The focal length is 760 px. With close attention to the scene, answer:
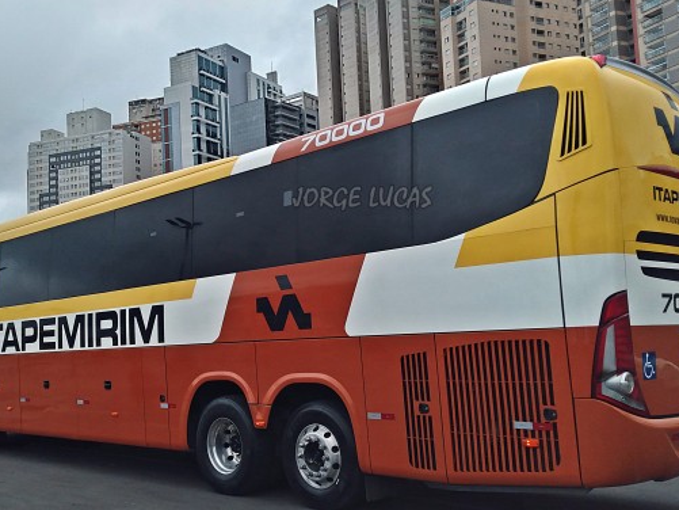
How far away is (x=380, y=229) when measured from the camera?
672cm

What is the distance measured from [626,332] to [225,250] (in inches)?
172

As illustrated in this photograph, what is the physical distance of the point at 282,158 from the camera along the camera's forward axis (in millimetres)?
7841

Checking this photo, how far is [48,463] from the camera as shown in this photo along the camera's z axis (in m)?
11.0

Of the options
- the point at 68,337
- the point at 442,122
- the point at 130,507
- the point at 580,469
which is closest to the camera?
the point at 580,469

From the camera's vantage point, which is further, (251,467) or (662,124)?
(251,467)

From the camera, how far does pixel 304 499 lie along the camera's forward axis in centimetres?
738

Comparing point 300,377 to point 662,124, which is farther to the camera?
point 300,377

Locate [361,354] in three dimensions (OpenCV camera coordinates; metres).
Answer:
(0.19, 0.88, 6.76)

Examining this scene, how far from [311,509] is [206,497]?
139cm

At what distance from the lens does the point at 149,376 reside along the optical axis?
9051mm

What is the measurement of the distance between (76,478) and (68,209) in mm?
3726

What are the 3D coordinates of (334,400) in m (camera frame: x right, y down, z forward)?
(-0.05, 1.36, 7.14)

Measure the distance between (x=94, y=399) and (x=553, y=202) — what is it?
6794 mm

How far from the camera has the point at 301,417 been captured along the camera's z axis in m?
7.27

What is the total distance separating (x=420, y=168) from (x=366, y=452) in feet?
8.13

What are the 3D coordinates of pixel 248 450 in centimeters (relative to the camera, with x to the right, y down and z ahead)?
(-93, 200, 775)

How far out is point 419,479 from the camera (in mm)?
6159

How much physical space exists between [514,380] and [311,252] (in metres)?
2.49

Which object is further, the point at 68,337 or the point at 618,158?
the point at 68,337

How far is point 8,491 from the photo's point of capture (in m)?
8.70

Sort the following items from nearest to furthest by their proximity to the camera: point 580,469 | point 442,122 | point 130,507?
point 580,469, point 442,122, point 130,507

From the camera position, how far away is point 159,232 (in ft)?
29.8
